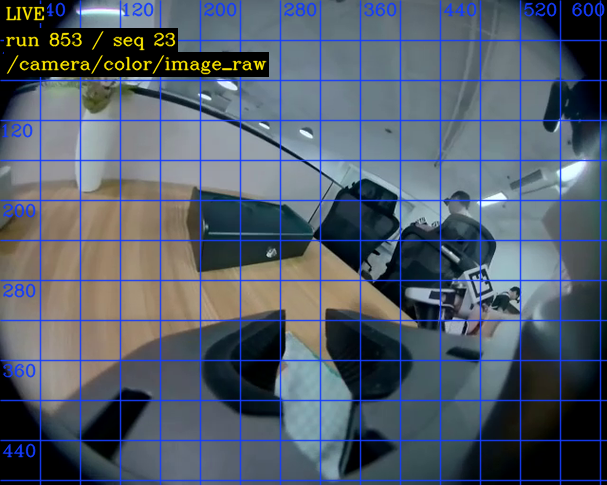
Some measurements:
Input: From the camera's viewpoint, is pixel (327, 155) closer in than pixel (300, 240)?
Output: no
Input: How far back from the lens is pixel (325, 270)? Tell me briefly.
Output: Around 36 cm.
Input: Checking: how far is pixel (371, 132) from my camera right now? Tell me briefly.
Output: Looks like 318 cm.
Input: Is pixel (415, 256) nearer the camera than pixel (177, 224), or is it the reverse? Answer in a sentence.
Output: The nearer one is pixel (177, 224).
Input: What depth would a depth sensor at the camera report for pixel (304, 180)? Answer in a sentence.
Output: Pixel (304, 180) sits about 79 cm away.
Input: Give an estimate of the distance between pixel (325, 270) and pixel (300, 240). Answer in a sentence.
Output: It comes to 11 cm.
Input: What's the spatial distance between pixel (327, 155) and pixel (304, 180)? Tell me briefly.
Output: Straight line: 521 cm.
